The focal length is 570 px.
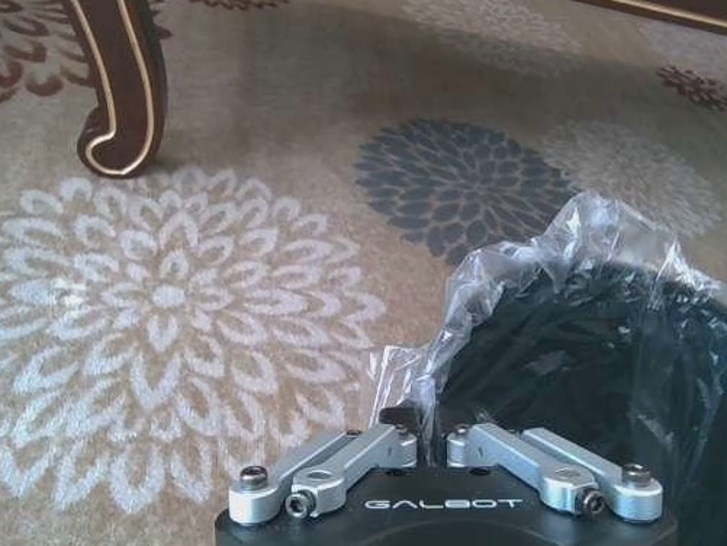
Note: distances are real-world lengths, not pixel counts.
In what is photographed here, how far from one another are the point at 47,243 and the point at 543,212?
646mm

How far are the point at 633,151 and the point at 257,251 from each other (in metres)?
0.758

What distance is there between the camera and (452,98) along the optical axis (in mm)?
1035

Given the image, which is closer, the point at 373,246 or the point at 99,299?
the point at 99,299

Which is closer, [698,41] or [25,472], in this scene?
[25,472]

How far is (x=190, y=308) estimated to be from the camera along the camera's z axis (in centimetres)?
59.1

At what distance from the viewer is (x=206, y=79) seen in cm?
89.6

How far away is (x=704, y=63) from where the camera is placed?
1.488 m

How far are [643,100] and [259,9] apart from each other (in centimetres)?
82.6

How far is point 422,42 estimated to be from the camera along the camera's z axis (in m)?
1.172

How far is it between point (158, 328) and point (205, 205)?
0.192m

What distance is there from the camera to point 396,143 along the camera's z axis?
2.921 feet

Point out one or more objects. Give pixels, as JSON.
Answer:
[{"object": "bag", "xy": [539, 272]}]

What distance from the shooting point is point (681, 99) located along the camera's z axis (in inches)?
50.04

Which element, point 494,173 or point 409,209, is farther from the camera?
point 494,173

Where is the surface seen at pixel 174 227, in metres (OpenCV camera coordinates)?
(-0.214, -0.052, 0.666)

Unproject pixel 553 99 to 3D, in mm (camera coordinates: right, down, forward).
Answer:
(379, -345, 1123)

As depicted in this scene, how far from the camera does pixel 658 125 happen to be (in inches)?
45.24
